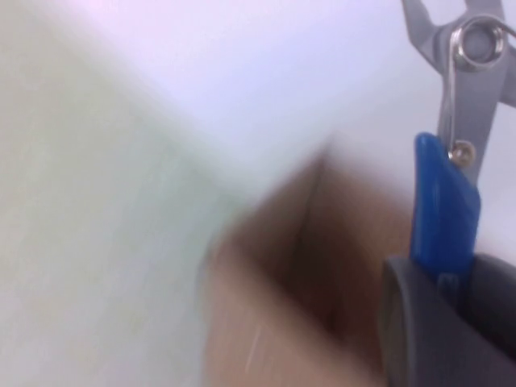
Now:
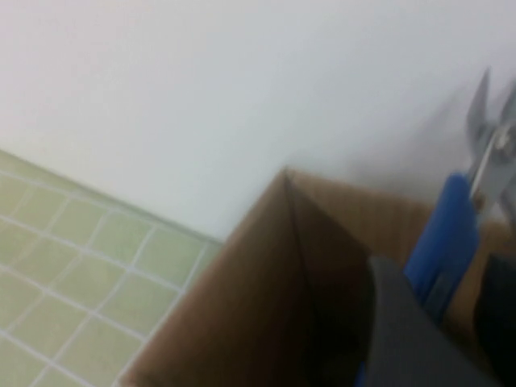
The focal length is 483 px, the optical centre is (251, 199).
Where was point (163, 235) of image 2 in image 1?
[178, 203]
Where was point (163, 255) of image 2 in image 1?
[175, 219]
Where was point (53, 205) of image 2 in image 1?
[90, 153]
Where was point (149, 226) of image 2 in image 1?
[168, 193]
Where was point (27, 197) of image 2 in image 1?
[69, 141]
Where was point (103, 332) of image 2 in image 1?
[121, 264]
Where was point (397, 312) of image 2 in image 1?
on the gripper
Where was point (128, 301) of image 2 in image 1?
[143, 247]
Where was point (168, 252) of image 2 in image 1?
[180, 218]
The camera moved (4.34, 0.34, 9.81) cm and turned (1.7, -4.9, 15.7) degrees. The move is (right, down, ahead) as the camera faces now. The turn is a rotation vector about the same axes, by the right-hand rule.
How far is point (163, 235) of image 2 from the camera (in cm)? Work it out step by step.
Same point in image 1: (178, 203)
Lens distortion: small
Without the rotation = (178, 203) rotated by (-1.7, 4.9, -15.7) degrees = (225, 231)
Shift in x = 225 − 163 = 62 px
Pixels from centre = 225 − 251 = -26 px
Depth = (focal length × move right − pixels from centre × move ahead) ÷ shift = (483 × 4.34 − (-26) × 9.81) ÷ 62 = (2096.22 − (-255.06)) ÷ 62 = 2351.28 ÷ 62 = 37.9 cm
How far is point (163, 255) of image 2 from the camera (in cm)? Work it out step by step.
Same point in image 1: (175, 219)
Lens distortion: small
Without the rotation = (175, 219) rotated by (-1.7, 4.9, -15.7) degrees = (226, 247)
Shift in x = 226 − 163 = 63 px
Pixels from centre = 226 − 251 = -25 px
Depth = (focal length × move right − pixels from centre × move ahead) ÷ shift = (483 × 4.34 − (-25) × 9.81) ÷ 63 = (2096.22 − (-245.25)) ÷ 63 = 2341.47 ÷ 63 = 37.2 cm
